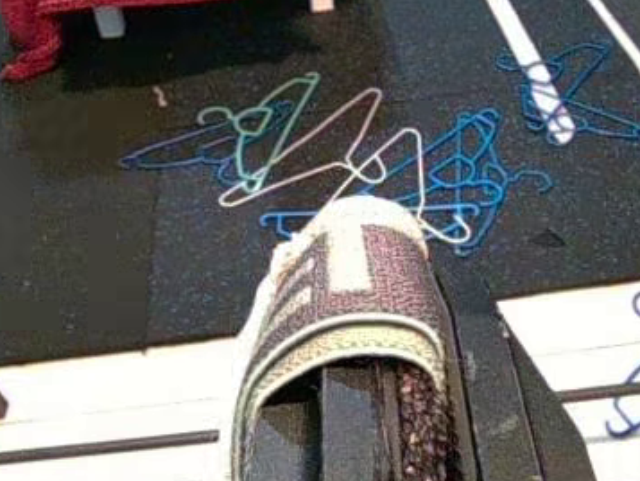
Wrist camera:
Quick one: depth of pixel (137, 309)? 101.0 centimeters
Estimate the camera's range to pixel (581, 209). 107.1 centimeters
I want to know how far the grey cloth at pixel (346, 314) is from the camera. 7.7 centimeters
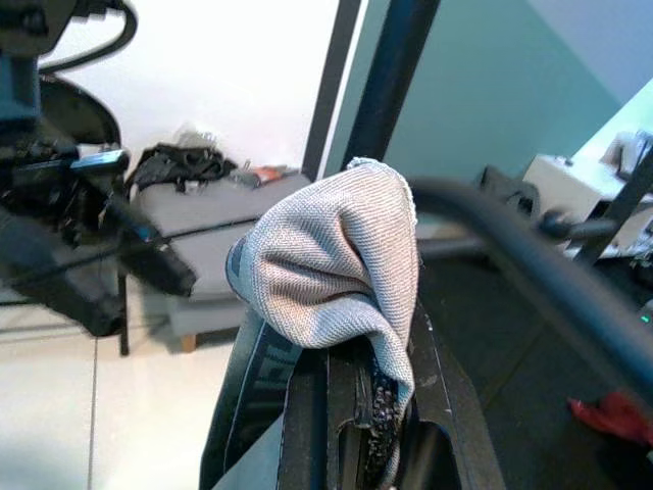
Quick one: depth of the grey cloth at pixel (337, 256)? 7.2 centimeters
Estimate the camera's range to pixel (231, 174). 118.1 centimeters
I want to know how far pixel (122, 401) is from the camera. 94.8 centimeters
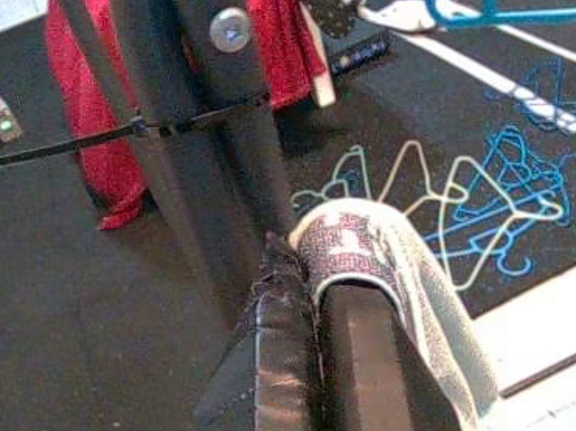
Quick one: depth of pixel (506, 231)? 119.0 centimeters
Estimate the camera's range to pixel (514, 113). 145.7 centimeters
I want to know how far pixel (480, 112) is from the camera. 149.0 centimeters
